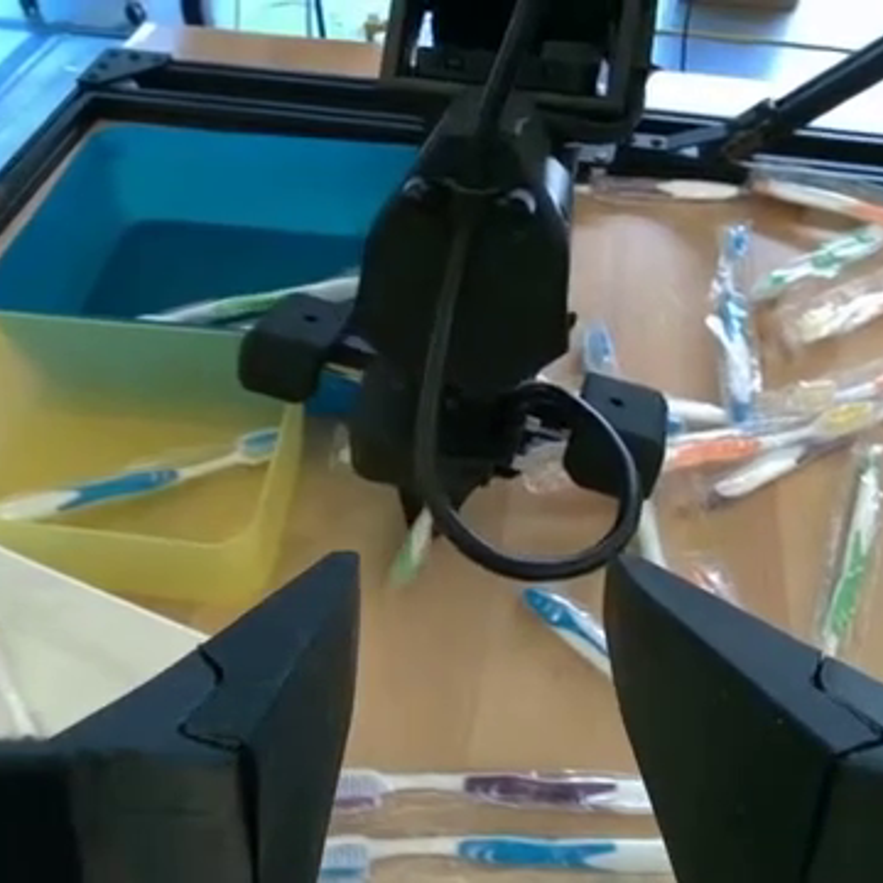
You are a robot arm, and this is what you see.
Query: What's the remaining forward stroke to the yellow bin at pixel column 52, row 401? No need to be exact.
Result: 0.34 m
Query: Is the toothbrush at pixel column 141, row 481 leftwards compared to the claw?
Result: yes
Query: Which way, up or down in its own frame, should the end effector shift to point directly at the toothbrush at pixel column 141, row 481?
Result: down
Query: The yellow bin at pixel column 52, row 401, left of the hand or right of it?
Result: left
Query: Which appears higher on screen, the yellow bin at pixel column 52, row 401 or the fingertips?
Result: the yellow bin at pixel column 52, row 401
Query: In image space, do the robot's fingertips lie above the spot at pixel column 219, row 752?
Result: yes
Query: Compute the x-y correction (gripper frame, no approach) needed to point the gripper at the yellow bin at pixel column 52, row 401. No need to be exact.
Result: left 0.21 m and down 0.07 m
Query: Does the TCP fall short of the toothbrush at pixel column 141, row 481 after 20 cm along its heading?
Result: yes
